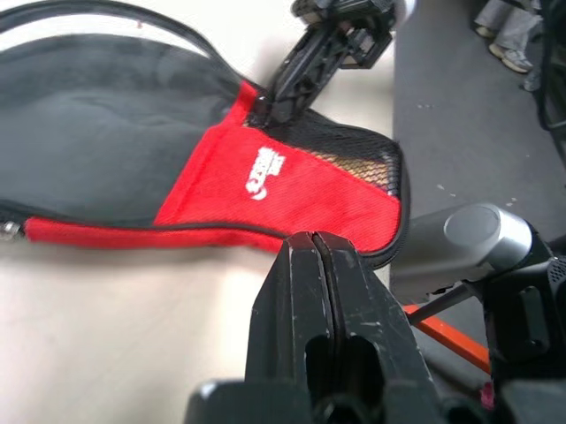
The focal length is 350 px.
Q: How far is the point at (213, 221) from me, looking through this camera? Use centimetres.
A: 20.0
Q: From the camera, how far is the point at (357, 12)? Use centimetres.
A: 22.0
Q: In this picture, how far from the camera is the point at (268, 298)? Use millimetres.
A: 71
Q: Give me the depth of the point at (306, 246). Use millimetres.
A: 80
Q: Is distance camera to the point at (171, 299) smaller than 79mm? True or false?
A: false
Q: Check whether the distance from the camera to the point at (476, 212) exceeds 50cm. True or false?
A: false
